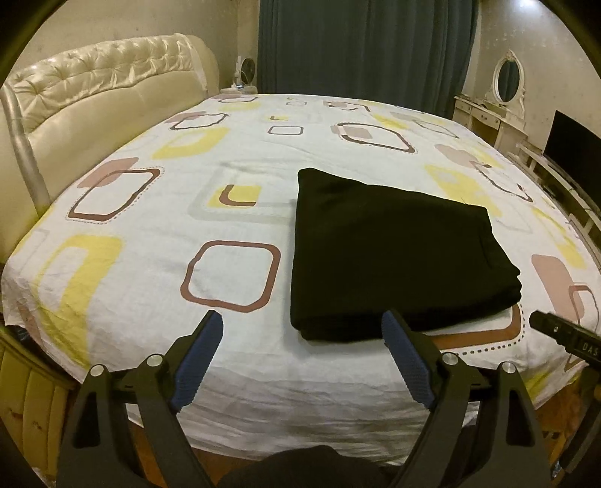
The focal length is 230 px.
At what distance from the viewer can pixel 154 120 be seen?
781 millimetres

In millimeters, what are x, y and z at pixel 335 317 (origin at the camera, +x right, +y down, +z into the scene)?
(27, 54, 180)

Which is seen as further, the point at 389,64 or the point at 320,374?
the point at 389,64

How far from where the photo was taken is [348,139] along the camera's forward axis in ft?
1.950

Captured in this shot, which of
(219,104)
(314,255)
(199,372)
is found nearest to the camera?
(199,372)

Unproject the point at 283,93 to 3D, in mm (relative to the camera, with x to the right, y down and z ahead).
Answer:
(-228, -1945, 2360)

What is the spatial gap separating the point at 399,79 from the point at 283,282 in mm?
3047

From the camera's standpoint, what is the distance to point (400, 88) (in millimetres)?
2127

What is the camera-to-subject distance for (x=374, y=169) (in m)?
0.458

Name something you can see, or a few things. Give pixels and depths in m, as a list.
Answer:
- bed sheet (232,263): 0.263 m

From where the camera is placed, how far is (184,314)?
0.211 metres

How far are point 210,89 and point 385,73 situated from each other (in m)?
2.090

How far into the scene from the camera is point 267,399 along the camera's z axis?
16.8cm

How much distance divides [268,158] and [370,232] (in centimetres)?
33.2

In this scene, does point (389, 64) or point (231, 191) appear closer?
point (231, 191)

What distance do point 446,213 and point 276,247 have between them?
232 mm

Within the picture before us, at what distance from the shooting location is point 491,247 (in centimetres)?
23.4

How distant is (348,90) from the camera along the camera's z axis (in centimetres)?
224.0
